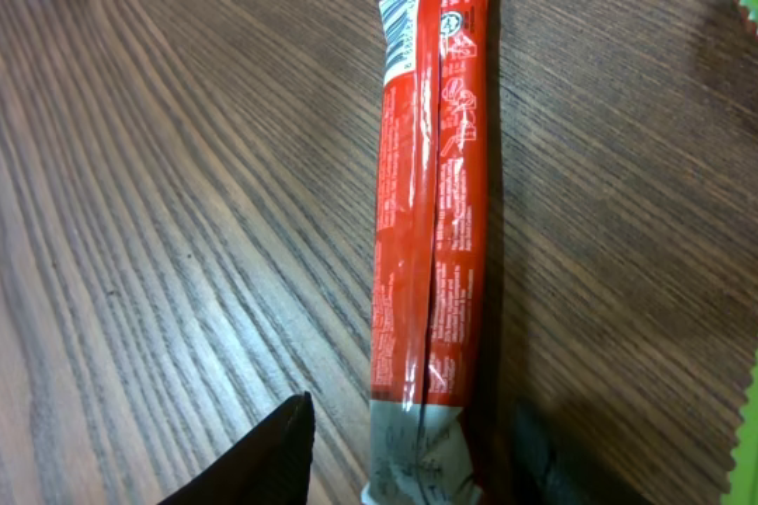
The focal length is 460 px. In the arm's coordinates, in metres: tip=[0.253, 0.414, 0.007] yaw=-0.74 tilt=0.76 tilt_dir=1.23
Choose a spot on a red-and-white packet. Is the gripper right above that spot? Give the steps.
Red-and-white packet: pixel (433, 152)
Going straight down, the gripper lands at: (410, 418)
Offset right in the picture ≈ 0.006 m
Offset up in the picture ≈ 0.059 m
Picture right, in the arm's axes = (cos(yaw), sin(yaw)) = (cos(-0.74), sin(-0.74)) = (0.738, -0.674)
Picture up, in the arm's axes = (-sin(yaw), cos(yaw)) = (0.674, 0.738)
Move = offset right × picture right + offset up × picture up = 0.006 × (0.738, -0.674) + 0.059 × (0.674, 0.738) = (0.044, 0.039) m
New position = tip + move = (0.253, 0.414) + (0.044, 0.039) = (0.297, 0.453) m
Length of the move = √(0.044² + 0.039²) = 0.059 m
Lined up (within 0.02 m)? 0.059 ≥ 0.02, so no
